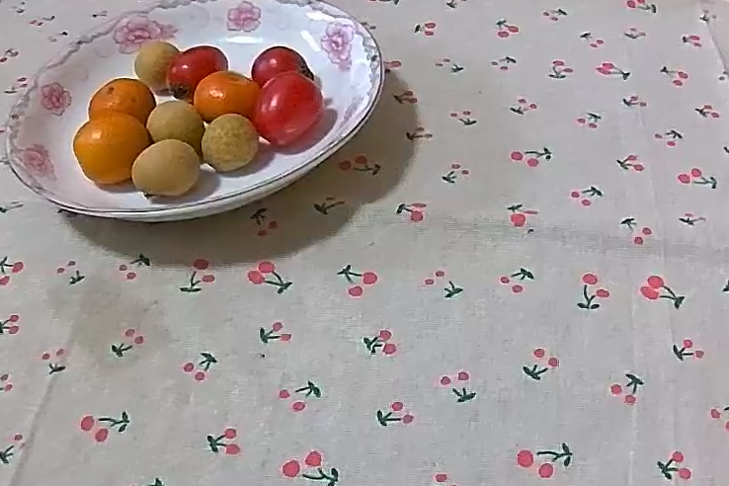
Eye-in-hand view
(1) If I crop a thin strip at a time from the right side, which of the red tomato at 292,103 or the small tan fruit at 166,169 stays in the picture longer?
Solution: the small tan fruit
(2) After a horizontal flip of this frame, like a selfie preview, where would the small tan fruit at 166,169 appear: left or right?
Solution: right
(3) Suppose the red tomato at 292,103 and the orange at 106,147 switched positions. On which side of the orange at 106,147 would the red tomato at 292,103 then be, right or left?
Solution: left
